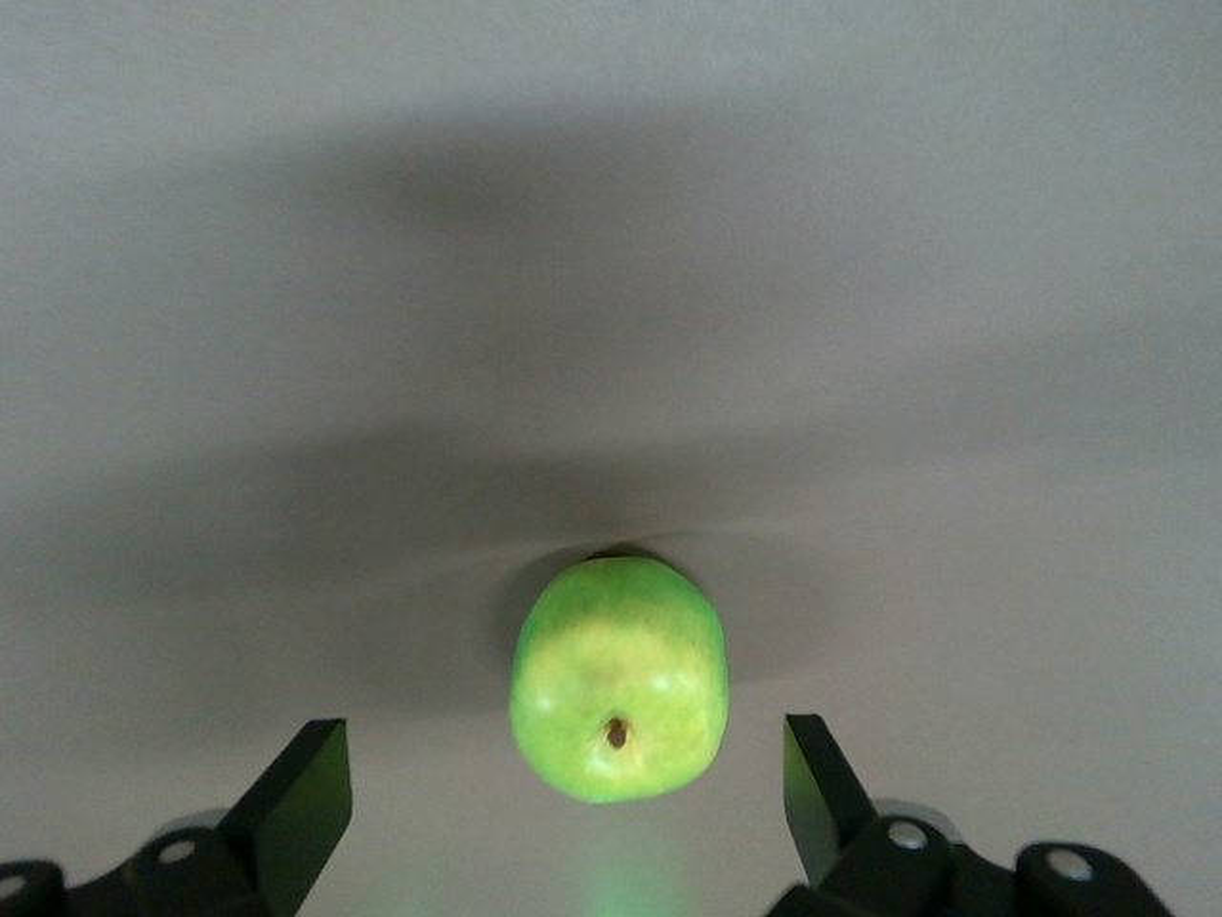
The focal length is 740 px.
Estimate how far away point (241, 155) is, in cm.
21.1
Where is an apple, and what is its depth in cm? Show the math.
Pixel: (621, 677)
Opposite edges: (608, 556), (627, 800)
Apparent span = √((627 − 608)² + (800 − 556)²) = 245 px
Real span ≈ 8.3 cm
Distance from the camera = focal length × real span ÷ apparent span = 740 × 8.3 ÷ 245 = 25.1 cm
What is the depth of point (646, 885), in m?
0.39
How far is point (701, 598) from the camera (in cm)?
27.4
